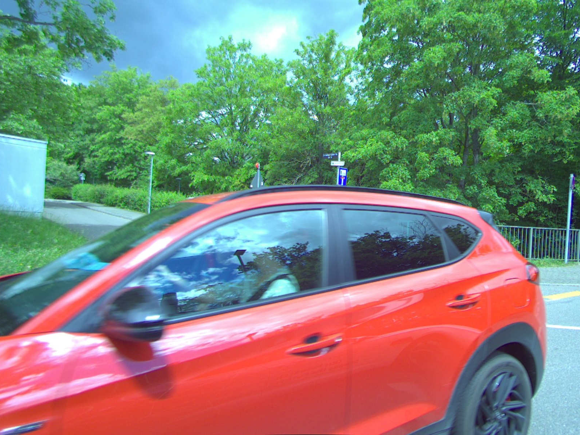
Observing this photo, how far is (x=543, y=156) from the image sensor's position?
14415 mm

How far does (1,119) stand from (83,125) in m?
29.7

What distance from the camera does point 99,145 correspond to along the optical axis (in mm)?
46648

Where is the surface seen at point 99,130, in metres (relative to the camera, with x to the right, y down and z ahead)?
(-25.81, -11.38, 50.30)

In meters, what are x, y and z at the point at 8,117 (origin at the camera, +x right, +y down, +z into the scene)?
(-17.01, -5.83, 22.80)

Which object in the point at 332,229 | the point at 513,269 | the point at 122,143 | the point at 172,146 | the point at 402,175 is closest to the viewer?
the point at 332,229

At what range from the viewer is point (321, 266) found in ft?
9.59

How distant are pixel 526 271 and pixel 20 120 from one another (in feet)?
90.5

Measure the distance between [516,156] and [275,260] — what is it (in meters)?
15.5

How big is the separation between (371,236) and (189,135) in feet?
97.6

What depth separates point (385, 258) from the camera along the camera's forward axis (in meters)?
1.98

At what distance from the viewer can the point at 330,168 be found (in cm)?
2255

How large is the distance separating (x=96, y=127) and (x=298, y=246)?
61678mm

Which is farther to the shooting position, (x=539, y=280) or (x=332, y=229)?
(x=539, y=280)

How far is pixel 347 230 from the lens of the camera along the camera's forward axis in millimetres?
2156

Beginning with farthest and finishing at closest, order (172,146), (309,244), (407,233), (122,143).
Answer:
(122,143) → (172,146) → (407,233) → (309,244)

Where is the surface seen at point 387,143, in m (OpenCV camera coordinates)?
(3.74, -2.71, 13.47)

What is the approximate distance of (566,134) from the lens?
13064 millimetres

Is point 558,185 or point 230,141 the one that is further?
point 230,141

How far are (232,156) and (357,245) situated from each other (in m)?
31.0

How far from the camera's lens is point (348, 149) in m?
15.0

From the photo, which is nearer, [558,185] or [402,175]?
[402,175]

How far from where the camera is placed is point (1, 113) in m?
22.9
